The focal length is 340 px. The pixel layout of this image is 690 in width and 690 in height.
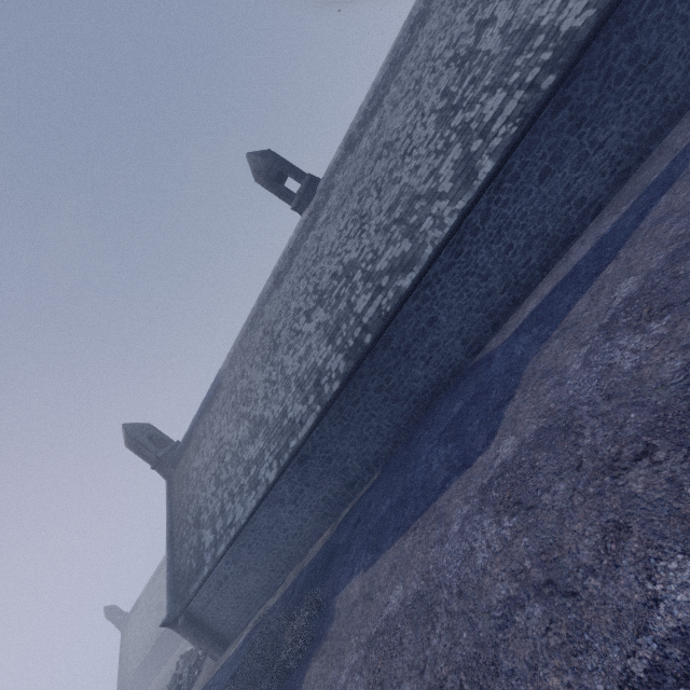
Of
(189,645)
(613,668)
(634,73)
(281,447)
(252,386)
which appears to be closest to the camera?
(613,668)

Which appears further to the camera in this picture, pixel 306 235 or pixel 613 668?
pixel 306 235

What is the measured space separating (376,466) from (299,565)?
19.2ft

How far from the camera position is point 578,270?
7.86 metres

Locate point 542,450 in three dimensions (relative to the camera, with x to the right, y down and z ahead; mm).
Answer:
(2912, 1547, 5078)

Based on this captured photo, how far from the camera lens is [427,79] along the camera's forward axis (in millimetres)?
12172

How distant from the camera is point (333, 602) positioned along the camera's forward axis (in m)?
8.52

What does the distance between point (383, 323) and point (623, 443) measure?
23.9 ft

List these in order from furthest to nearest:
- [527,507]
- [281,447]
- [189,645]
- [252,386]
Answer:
[189,645] > [252,386] > [281,447] > [527,507]

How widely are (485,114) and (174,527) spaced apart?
24261mm

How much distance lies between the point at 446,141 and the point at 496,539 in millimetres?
10661

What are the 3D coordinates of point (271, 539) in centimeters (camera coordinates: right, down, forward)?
(-309, 814, 1444)

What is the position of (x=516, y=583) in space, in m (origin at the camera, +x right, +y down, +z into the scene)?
(2.00, 2.78, 4.02)

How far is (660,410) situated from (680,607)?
6.41 feet

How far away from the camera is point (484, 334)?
1027 cm

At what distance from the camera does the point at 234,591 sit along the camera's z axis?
1581 centimetres

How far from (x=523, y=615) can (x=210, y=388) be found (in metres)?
20.0

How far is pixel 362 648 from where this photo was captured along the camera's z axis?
607 cm

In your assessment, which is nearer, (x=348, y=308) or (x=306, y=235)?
(x=348, y=308)

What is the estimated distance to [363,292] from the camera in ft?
38.8

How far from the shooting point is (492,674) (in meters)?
3.59

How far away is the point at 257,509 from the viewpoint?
553 inches
